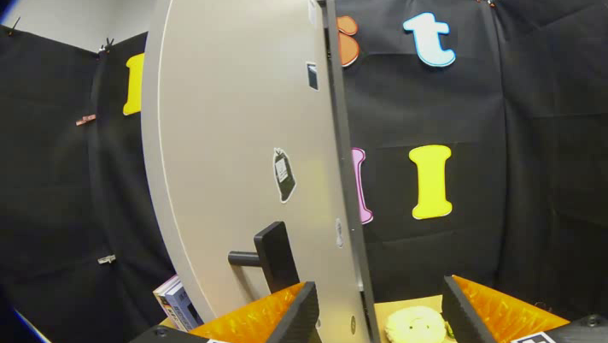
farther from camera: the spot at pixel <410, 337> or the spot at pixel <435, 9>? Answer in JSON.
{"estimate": "spot at pixel <435, 9>"}

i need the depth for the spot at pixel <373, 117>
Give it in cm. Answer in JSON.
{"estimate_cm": 92.3}

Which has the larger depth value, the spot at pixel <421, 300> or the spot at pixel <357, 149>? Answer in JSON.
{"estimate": "spot at pixel <357, 149>"}

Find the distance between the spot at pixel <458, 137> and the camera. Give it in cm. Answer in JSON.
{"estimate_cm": 87.5}

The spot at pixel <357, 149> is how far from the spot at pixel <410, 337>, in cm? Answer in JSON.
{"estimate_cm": 69.2}

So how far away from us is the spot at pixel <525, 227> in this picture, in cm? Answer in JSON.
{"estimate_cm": 76.6}

